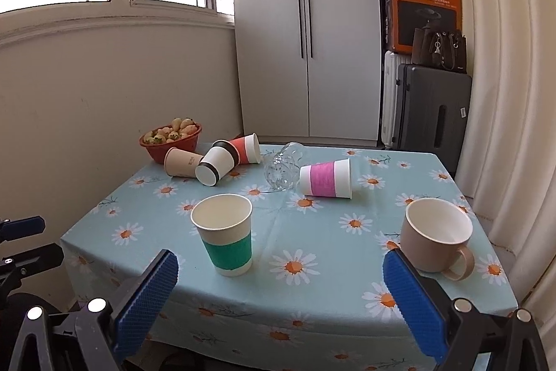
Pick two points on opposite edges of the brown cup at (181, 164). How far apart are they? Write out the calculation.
Actual size ≈ 6.0 cm
Edge pixels: (178, 176), (185, 151)
Size in the image = √((185 − 178)² + (176 − 151)²) = 26 px
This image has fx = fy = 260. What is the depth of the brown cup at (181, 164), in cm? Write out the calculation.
Depth = focal length × actual size ÷ size in the image = 260 × 6.0 ÷ 26 = 60.0 cm
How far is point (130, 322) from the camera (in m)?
0.065
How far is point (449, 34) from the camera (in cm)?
92.3
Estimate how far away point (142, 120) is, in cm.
95.5
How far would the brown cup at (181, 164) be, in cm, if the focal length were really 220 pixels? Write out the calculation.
Depth = focal length × actual size ÷ size in the image = 220 × 6.0 ÷ 26 = 50.8 cm
